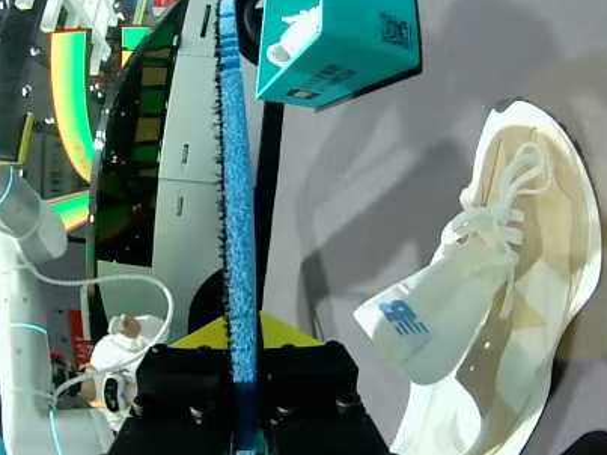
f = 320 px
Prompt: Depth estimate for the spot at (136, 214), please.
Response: About 240.9 cm.

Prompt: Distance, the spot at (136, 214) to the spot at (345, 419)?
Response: About 273.0 cm.

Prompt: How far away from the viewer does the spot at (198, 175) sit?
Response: About 246.7 cm.

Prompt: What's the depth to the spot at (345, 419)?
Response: About 7.0 cm.

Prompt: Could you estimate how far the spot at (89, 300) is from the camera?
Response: About 243.8 cm.

